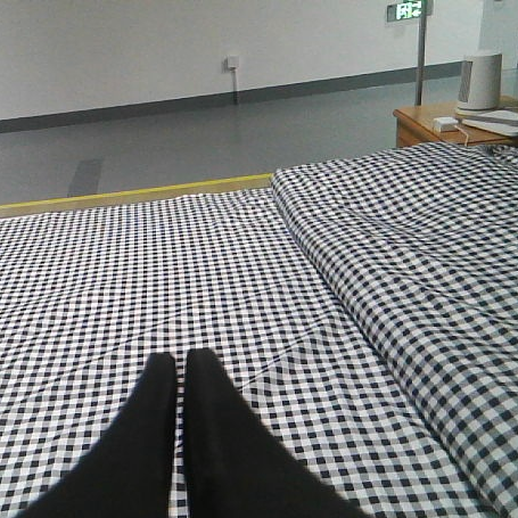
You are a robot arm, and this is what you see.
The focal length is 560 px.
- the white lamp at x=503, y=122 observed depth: 5.6 ft
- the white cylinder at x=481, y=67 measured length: 0.6 ft
